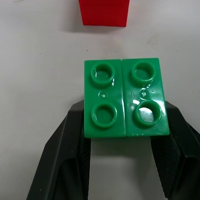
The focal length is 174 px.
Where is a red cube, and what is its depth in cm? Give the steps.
Position in the image: (104, 7)
Edges: (79, 8), (128, 8)
Apparent span = 128 - 79 = 49 px
Physical span ≈ 2.9 cm
Distance from the camera = focal length * physical span / apparent span = 174 * 2.9 / 49 = 10.3 cm
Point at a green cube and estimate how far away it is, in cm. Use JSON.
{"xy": [125, 97], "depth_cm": 7.4}
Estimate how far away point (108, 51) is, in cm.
11.4
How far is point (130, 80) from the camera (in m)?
0.076
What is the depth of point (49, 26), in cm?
12.2
